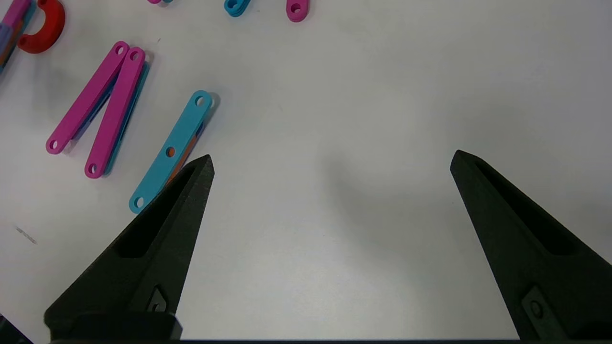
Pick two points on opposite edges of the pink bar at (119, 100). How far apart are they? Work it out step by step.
True span ≈ 12.8 cm
Edges: (92, 178), (138, 48)
Apparent span = √((138 − 92)² + (178 − 48)²) = 138 px
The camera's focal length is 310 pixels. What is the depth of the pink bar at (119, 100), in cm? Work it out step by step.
Distance from the camera = focal length × true span ÷ apparent span = 310 × 12.8 ÷ 138 = 28.8 cm
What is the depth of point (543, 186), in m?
0.201
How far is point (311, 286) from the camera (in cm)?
22.6
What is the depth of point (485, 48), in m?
0.225
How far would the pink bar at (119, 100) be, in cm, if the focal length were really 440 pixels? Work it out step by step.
Distance from the camera = focal length × true span ÷ apparent span = 440 × 12.8 ÷ 138 = 40.8 cm
